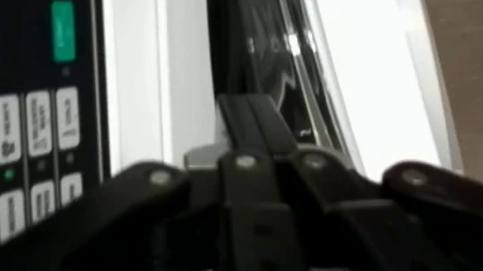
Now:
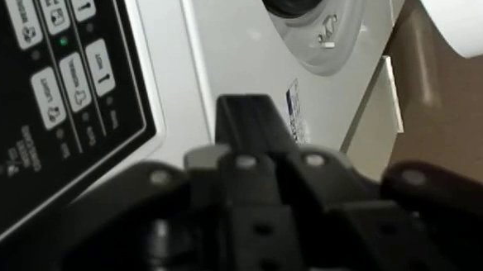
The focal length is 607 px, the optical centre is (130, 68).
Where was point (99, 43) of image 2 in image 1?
hidden
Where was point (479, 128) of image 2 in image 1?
out of view
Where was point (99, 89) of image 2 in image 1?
out of view
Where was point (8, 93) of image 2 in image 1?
out of view
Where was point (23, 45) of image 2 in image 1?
hidden
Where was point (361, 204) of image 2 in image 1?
on the gripper
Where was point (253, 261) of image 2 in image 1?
on the gripper
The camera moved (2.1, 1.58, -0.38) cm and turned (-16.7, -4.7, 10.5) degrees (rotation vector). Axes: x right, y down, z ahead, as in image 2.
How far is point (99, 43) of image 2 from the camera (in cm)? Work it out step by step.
Same point in image 1: hidden, so can't triangulate
Estimated depth ≈ 26.1 cm
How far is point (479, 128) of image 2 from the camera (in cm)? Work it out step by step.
Same point in image 1: out of view, so can't triangulate
Estimated depth ≈ 109.2 cm
